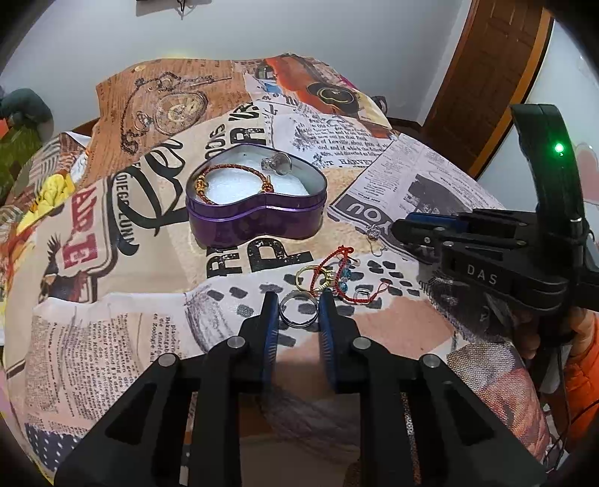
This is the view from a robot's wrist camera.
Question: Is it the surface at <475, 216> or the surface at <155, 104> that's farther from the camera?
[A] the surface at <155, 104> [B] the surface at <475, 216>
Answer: [A] the surface at <155, 104>

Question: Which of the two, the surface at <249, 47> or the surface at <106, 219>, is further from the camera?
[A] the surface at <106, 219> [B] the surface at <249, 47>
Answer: [B] the surface at <249, 47>

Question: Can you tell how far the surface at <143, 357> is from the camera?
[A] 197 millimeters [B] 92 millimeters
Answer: [B] 92 millimeters

